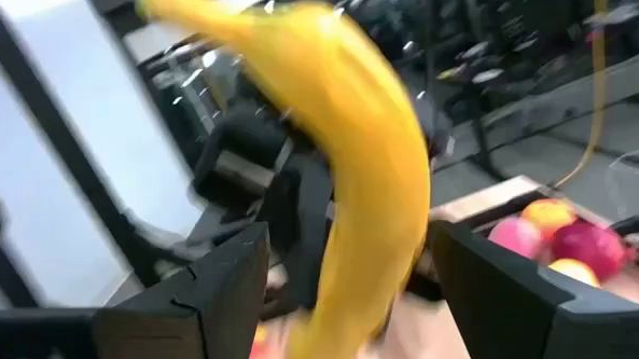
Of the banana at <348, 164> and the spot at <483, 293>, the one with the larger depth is the banana at <348, 164>.
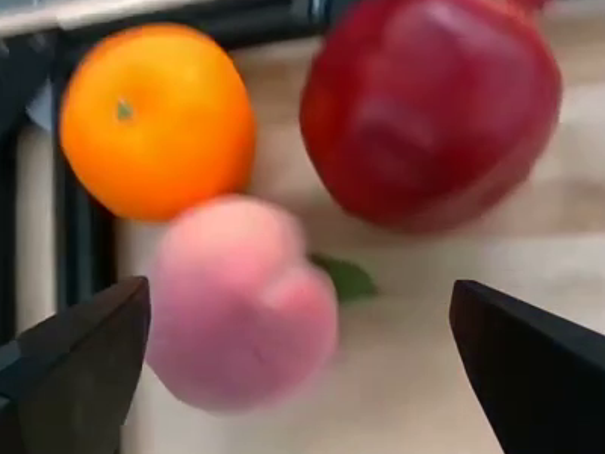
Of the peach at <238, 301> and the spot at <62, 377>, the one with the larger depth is the peach at <238, 301>.
